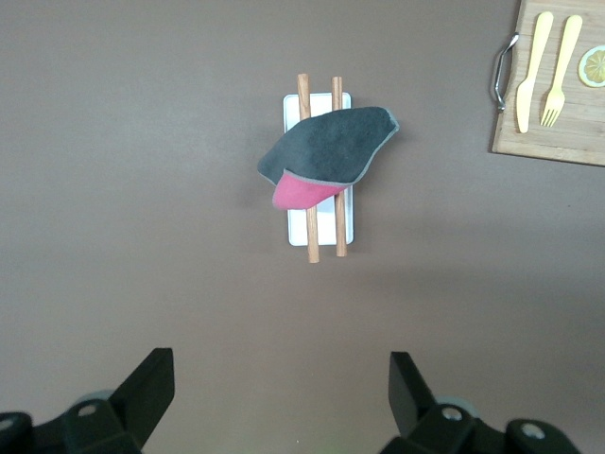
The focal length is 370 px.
tcp to the dark grey cloth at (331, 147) along the approach axis, how far
In inches, please.
approximately 12.6 inches
Please say if the dark grey cloth is on the left or right of the tool.
right
